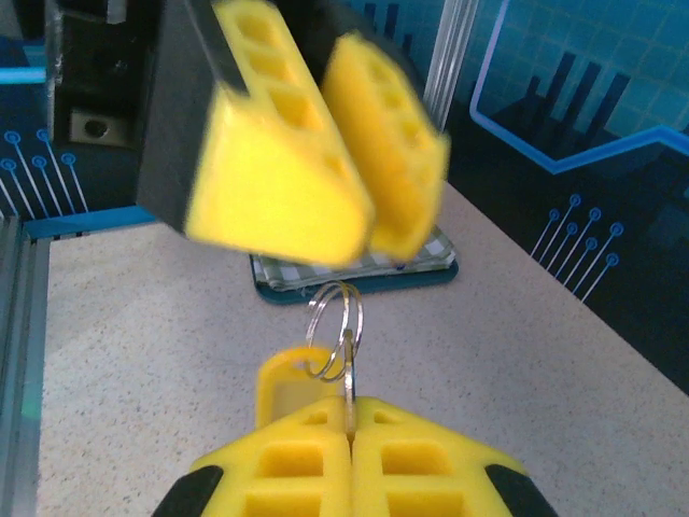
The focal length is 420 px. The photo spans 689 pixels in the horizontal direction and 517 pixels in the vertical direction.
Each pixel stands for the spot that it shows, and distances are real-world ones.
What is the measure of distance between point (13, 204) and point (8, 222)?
0.029 meters

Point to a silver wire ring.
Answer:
[336,316]

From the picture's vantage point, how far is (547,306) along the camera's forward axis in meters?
0.619

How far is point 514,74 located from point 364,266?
0.394 metres

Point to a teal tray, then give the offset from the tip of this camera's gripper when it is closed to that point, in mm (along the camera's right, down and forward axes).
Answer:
[405,280], offset (85, -9, 525)

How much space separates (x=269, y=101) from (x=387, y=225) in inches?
1.75

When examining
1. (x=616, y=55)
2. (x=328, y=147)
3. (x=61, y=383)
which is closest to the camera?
(x=328, y=147)

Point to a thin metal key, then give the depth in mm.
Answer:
(349,388), 85 mm

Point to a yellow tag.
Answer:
[282, 379]

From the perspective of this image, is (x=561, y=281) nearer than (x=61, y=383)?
No

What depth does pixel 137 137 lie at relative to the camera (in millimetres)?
131

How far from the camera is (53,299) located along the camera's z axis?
52.6 cm

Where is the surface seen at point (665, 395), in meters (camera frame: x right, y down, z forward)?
(0.400, 0.166, 0.522)

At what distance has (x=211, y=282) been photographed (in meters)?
0.581

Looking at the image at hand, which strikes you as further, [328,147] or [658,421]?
[658,421]

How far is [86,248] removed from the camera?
603 millimetres

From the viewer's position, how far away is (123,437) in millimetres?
410

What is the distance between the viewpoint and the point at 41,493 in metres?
0.366

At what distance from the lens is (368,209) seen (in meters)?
0.083

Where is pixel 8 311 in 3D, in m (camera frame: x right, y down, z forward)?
(-0.415, 0.060, 0.512)

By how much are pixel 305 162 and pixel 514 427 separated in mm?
480
